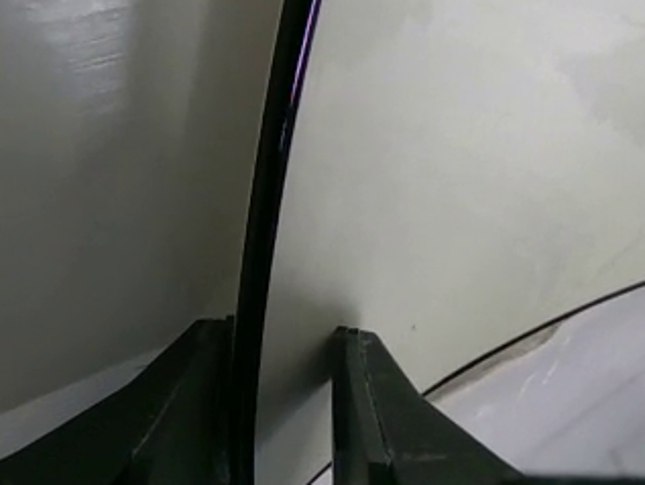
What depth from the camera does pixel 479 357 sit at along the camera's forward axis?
0.735 feet

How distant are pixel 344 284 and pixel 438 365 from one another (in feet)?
0.201

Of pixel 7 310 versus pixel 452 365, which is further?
pixel 452 365

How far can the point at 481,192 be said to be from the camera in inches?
6.92

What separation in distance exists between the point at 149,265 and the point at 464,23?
0.228 ft

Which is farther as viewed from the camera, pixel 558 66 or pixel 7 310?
pixel 558 66

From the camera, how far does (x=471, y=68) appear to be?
0.150 m

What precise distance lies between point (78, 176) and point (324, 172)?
0.043 meters

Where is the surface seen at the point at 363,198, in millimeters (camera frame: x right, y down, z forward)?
(7, -8, 148)

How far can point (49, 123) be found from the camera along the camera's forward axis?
0.104 m

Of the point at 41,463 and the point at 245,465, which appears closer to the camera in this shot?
the point at 41,463

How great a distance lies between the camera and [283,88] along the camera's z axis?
0.122 metres

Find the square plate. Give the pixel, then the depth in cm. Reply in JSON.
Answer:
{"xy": [536, 62], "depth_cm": 16.3}

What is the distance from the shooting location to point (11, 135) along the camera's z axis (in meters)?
0.102

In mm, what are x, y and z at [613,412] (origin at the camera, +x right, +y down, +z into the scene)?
(146, 86, 401)

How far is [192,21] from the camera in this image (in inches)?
4.30

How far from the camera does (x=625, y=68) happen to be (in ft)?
0.617
